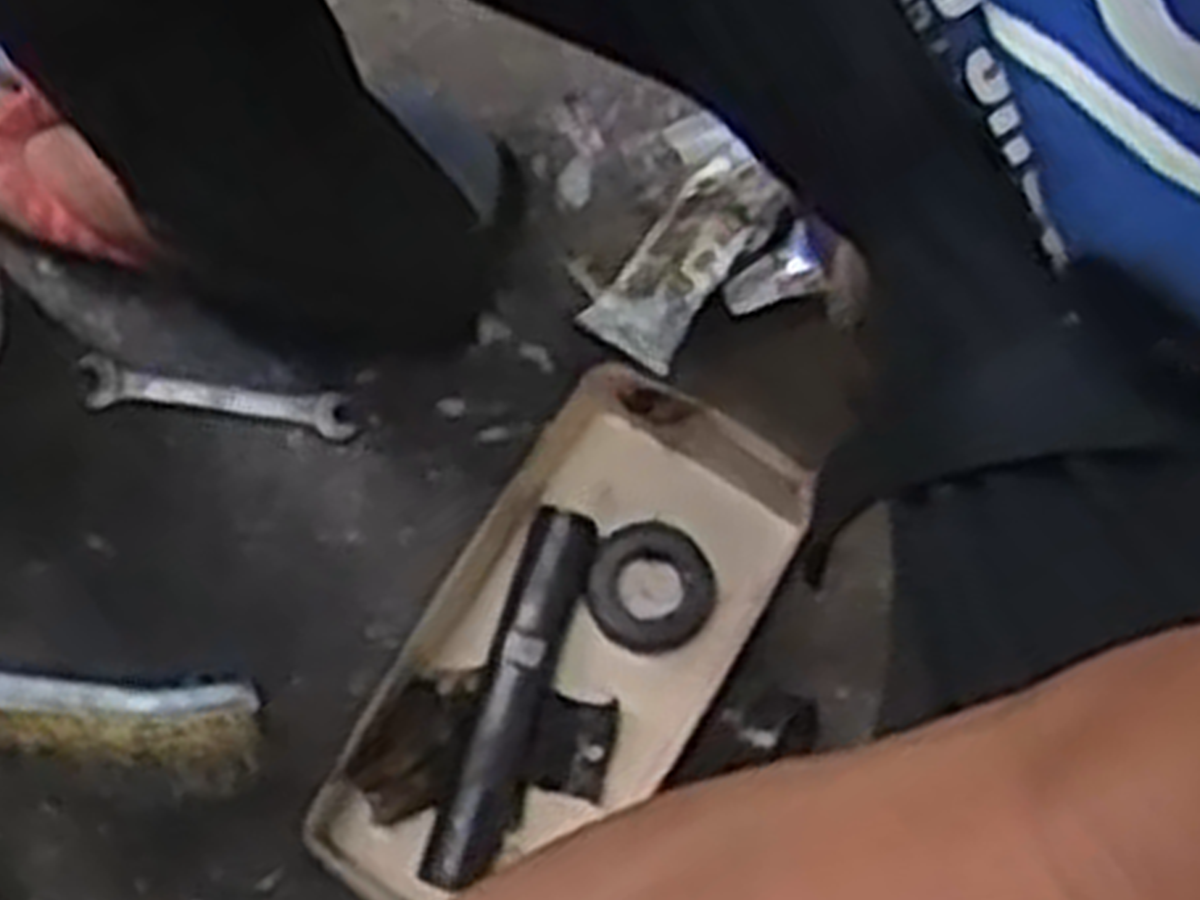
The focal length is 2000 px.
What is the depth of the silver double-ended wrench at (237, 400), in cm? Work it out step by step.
Opposite edges: (84, 381), (354, 417)
Actual span parallel to the image plane ~ 11.7 cm
Span in pixels = sqrt((354 - 84)**2 + (417 - 381)**2) = 272 px
Distance = focal length * actual span / span in pixels = 2000 * 11.7 / 272 = 86.0 cm
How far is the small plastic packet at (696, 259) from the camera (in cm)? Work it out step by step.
Opposite edges: (761, 165), (615, 351)
Actual span parallel to the image plane ~ 10.0 cm
Span in pixels = sqrt((761 - 615)**2 + (351 - 165)**2) = 236 px
Distance = focal length * actual span / span in pixels = 2000 * 10.0 / 236 = 84.7 cm
